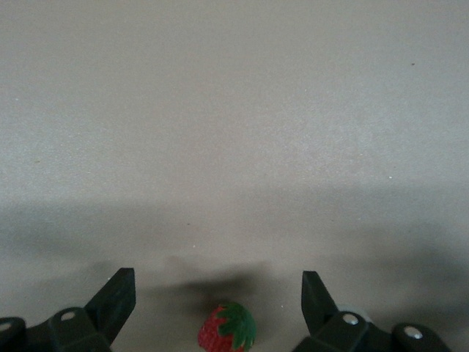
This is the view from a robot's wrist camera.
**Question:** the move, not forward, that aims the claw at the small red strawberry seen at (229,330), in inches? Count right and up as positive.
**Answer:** [+0.2, -0.8]

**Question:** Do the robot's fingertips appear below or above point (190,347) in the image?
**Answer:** above

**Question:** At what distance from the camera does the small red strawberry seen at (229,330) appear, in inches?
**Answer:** 6.2

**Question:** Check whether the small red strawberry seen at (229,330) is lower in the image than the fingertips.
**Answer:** yes

